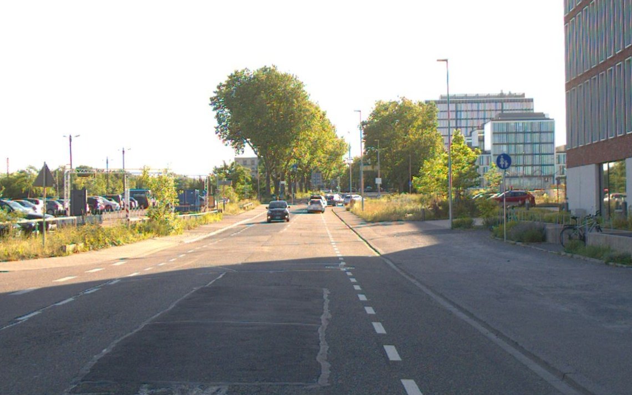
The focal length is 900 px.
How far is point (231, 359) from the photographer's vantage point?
888 cm

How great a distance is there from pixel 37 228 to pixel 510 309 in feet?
87.2

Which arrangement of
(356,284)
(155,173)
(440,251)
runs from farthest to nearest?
(155,173)
(440,251)
(356,284)

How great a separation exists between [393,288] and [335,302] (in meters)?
3.55

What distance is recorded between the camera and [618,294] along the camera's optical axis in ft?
50.8

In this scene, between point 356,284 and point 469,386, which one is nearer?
point 469,386

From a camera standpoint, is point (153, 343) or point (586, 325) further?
point (586, 325)

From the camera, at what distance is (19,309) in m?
14.6

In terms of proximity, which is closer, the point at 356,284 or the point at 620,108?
the point at 356,284

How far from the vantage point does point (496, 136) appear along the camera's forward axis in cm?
3391

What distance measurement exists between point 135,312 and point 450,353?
5.33m

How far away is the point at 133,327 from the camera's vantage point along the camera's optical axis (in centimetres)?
1144

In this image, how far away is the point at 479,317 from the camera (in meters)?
12.9

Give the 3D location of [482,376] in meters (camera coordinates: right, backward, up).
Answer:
(1.57, -8.40, -1.61)

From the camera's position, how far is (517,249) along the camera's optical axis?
101 feet

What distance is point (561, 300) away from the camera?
1490 centimetres

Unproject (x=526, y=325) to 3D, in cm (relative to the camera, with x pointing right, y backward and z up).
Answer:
(274, -1163, -159)

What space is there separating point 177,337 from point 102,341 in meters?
0.87

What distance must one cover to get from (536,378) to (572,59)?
40.4 meters

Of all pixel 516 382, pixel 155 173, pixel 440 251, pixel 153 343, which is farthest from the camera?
pixel 155 173

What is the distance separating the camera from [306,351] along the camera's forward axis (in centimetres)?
954

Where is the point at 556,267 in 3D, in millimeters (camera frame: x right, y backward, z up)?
(6111, -22617, -1688)

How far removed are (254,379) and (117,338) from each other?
121 inches
